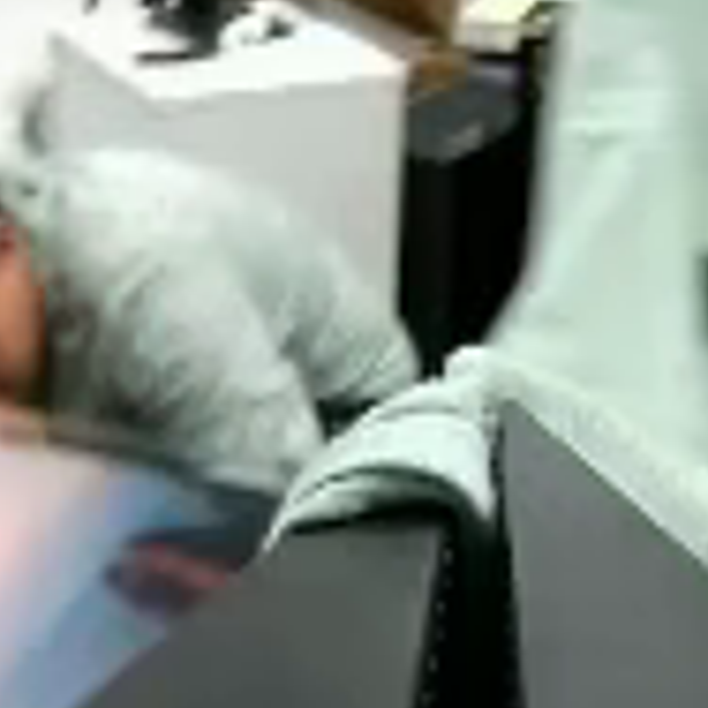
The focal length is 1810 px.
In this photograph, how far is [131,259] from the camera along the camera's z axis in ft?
5.313

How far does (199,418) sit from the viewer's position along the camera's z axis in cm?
162.2

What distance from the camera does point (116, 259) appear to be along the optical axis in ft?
5.297

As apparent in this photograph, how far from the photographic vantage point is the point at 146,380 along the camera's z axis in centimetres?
160.8

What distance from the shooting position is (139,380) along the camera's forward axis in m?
1.608
